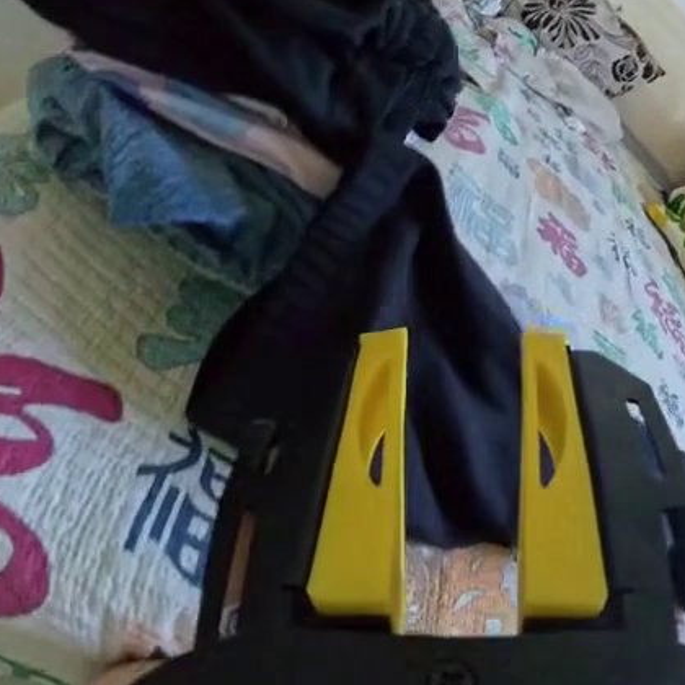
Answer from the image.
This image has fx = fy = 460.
The real-world distance between the surface at <199, 206> and the surface at <227, 232> is approximately 1.9 cm.
The surface at <659, 312> appears at a camera distance of 76.2 cm.
Depth comparison of the surface at <199, 206> and the surface at <576, 220>: the farther is the surface at <576, 220>.
